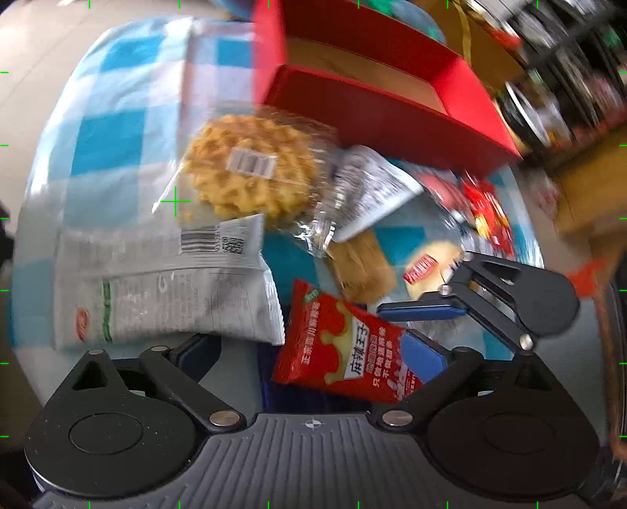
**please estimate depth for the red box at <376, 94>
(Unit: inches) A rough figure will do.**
7 in.

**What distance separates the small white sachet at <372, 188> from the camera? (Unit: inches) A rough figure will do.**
8 in.

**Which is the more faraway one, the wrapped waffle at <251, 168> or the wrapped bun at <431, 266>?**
The wrapped bun.

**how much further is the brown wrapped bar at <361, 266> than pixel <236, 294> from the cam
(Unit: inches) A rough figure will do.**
2 in.

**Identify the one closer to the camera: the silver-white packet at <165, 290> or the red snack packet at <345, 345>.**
The silver-white packet.

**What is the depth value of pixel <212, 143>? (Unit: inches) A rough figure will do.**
6 in.

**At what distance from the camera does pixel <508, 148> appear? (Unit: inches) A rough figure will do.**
9 in.

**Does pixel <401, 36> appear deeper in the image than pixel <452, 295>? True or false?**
True.

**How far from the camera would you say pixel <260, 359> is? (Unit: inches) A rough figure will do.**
6 in.

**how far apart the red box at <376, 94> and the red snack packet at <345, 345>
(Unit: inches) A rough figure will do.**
6 in.

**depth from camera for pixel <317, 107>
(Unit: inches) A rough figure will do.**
7 in.

